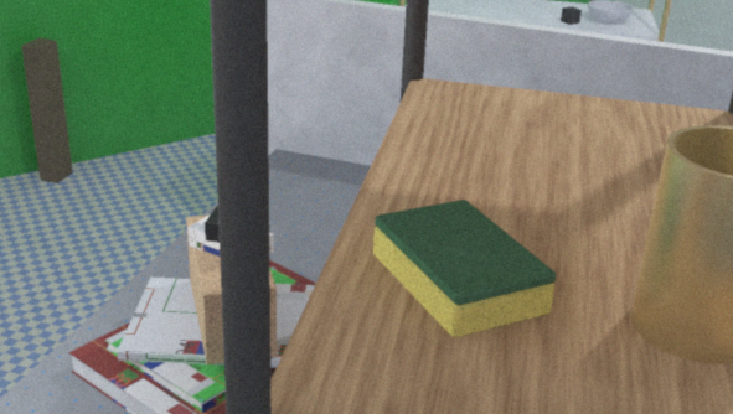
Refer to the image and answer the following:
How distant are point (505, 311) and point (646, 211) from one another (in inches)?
7.04

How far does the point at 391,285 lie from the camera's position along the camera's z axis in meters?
0.508

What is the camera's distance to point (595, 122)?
0.740 m

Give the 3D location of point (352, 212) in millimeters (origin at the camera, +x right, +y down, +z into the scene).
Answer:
(-8, 3, 583)

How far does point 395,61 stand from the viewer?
1.246 meters

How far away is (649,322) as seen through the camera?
46.6 cm

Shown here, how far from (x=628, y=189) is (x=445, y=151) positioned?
13.0 cm

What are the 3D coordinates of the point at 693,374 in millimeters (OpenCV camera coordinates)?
(157, 81, 445)

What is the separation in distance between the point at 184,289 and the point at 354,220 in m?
0.407

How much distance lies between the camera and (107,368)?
2.787 ft

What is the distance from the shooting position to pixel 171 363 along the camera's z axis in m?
0.842

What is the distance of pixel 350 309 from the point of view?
19.11 inches

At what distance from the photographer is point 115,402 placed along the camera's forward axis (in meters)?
0.841
